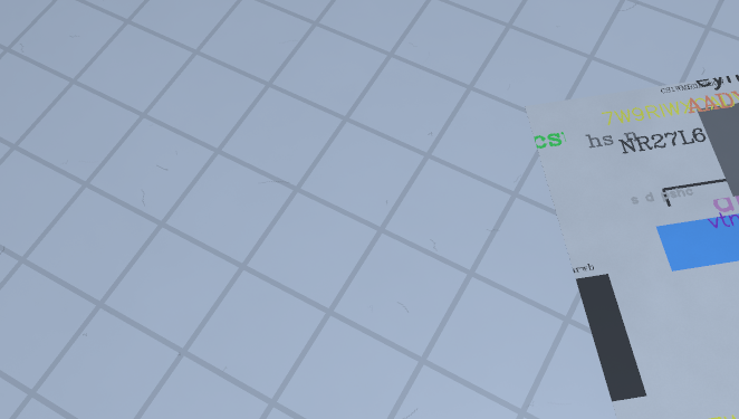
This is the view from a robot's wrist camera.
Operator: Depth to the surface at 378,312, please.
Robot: About 45 centimetres
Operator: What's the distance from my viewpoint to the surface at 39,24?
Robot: About 56 centimetres
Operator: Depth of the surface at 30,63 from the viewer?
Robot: About 55 centimetres
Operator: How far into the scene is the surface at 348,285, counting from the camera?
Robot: About 46 centimetres
